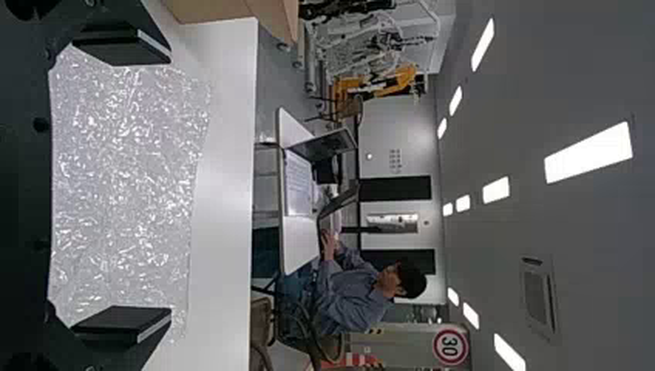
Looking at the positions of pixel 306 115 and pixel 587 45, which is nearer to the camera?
pixel 587 45

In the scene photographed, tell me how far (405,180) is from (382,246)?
5.474 feet

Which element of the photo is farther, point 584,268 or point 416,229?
point 416,229

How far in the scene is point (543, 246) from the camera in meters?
3.48

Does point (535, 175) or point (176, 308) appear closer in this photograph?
point (176, 308)

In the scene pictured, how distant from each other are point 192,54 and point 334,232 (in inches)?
59.67

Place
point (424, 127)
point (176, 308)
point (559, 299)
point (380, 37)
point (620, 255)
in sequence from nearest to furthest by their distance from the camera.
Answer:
point (176, 308) → point (620, 255) → point (559, 299) → point (380, 37) → point (424, 127)

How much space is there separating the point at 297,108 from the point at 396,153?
4.33 metres

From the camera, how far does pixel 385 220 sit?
795.2 centimetres

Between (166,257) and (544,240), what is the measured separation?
3953mm

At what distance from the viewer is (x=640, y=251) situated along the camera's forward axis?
86.80 inches

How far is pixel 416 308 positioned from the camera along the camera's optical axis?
803.1 centimetres

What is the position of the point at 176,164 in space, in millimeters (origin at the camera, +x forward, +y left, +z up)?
(363, 169, 21)

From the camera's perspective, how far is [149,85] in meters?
0.33

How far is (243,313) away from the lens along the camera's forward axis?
0.58 meters

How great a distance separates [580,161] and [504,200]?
5.776 ft

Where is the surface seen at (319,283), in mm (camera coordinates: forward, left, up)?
(1739, 68, -517)

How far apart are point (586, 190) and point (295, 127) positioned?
267.4cm

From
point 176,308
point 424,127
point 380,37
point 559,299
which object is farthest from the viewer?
point 424,127

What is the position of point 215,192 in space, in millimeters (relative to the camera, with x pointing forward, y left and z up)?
(505, 176, -13)

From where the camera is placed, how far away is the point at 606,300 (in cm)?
252.6

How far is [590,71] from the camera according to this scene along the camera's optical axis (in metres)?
2.71

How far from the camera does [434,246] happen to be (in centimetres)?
788.4
